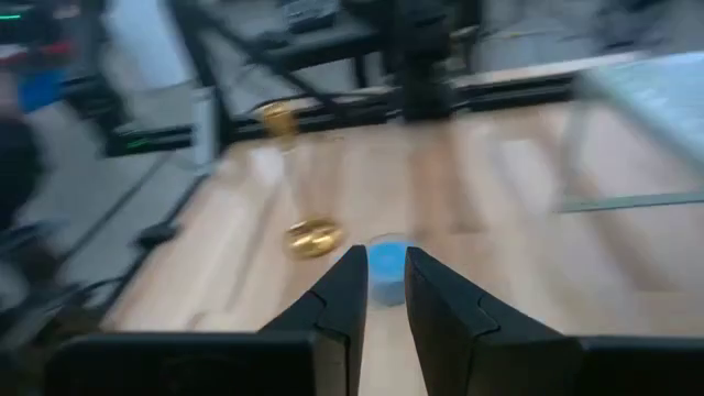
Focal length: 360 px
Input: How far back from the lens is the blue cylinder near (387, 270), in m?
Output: Roughly 0.308 m
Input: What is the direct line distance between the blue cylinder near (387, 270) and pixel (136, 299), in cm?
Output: Roughly 27.3 cm
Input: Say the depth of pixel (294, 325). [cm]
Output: Roughly 6.1 cm
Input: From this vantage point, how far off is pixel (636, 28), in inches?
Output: Roughly 107.1 in
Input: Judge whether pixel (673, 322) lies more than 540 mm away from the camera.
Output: No
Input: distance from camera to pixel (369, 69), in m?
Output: Roughly 0.974 m
